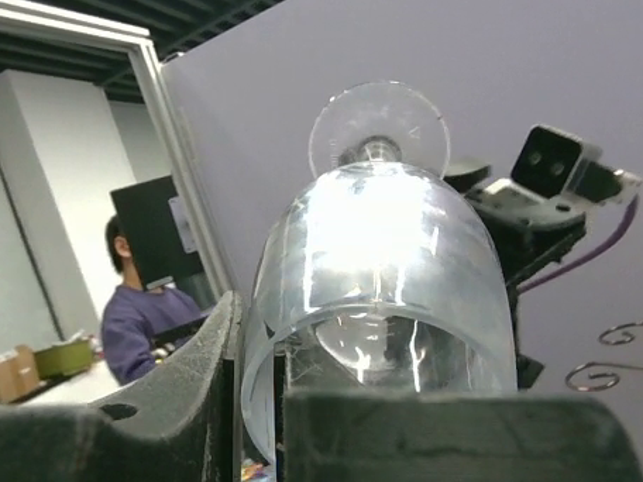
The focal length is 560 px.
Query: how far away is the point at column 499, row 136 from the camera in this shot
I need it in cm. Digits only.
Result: 71.2
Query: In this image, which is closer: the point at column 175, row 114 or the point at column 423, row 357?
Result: point at column 423, row 357
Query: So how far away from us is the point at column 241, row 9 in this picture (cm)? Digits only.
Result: 375.2
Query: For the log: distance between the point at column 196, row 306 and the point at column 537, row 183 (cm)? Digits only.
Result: 147.3
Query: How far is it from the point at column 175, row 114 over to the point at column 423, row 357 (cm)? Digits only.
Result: 82.9
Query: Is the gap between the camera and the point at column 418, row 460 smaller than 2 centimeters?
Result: Nope
